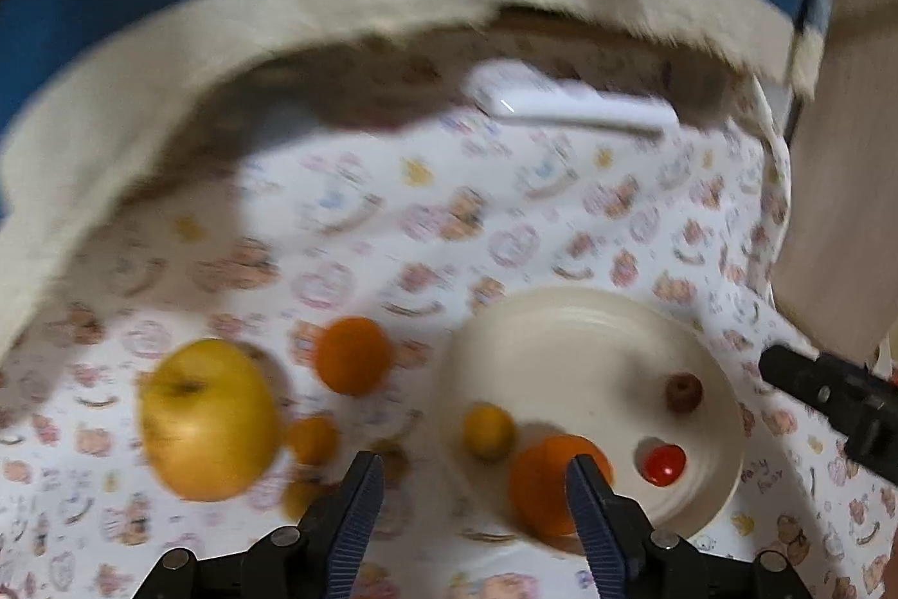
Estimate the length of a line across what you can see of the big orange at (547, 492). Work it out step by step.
Actual size ≈ 5.2 cm
Endpoints: (524, 527), (585, 437)
Size in the image = sqrt((585 - 524)^2 + (527 - 437)^2) = 109 px
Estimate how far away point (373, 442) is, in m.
0.229
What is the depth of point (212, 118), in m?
0.153
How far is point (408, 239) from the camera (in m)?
0.236
